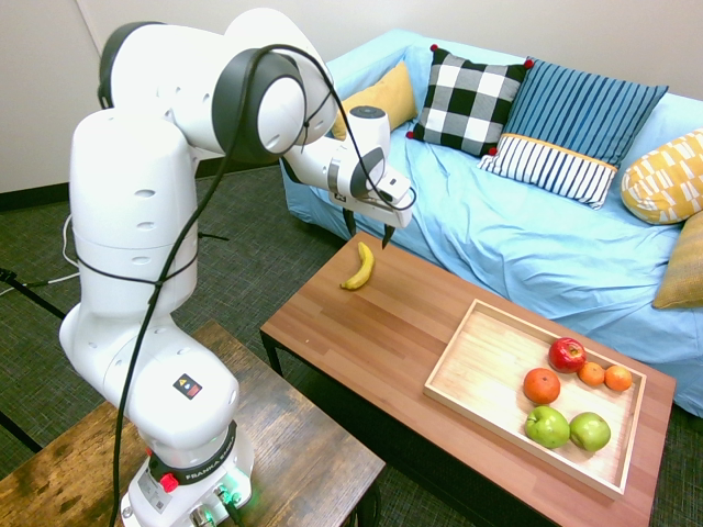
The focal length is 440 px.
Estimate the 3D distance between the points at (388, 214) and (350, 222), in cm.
13.2
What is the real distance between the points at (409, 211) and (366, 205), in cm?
10.0
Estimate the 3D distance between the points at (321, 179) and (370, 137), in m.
0.120
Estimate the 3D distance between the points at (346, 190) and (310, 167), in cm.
8.2
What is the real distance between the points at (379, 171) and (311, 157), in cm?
13.2
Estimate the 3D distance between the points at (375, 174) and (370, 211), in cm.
18.1
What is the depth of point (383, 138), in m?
0.852
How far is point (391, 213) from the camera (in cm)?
97.5
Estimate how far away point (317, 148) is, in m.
0.829
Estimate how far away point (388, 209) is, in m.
0.973
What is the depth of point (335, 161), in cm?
81.0
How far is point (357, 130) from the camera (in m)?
0.821
